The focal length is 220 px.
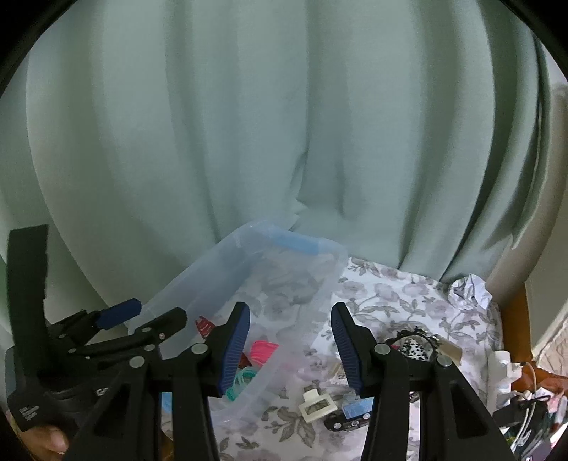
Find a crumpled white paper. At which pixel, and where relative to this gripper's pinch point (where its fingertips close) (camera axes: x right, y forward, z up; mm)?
(469, 288), offset (369, 196, -43)

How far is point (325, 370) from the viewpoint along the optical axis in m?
0.324

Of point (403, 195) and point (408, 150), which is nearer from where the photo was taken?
point (408, 150)

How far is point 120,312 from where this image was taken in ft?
0.524

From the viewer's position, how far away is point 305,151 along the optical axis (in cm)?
43.9

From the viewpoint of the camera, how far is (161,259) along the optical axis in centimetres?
38.0

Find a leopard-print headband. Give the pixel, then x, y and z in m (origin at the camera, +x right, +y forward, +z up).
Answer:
[413,346], at (0.188, 0.264, -0.146)

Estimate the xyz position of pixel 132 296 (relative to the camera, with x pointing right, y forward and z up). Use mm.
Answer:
(-284, 314, -87)

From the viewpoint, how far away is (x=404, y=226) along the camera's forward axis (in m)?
0.426

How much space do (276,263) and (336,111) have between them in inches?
14.98

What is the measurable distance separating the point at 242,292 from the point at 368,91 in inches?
18.84

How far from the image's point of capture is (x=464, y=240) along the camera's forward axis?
13.36 inches

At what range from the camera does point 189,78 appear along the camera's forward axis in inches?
11.39

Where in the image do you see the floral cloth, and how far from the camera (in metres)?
(391,298), 0.428 metres

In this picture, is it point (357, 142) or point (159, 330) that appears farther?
point (357, 142)

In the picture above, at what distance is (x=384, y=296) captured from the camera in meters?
0.436

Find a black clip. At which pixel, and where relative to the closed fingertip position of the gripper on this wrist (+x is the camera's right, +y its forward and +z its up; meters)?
[343,423], offset (0.075, 0.096, -0.208)

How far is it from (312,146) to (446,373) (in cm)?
42.7

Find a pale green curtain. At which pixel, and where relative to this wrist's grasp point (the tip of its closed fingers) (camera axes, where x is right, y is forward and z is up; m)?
(284, 142), offset (-0.009, 0.283, 0.260)

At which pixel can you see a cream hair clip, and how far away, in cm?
[316, 404], 25.9 cm

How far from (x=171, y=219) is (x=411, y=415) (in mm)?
543

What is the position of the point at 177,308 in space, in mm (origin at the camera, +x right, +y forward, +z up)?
(-92, 158, -49)
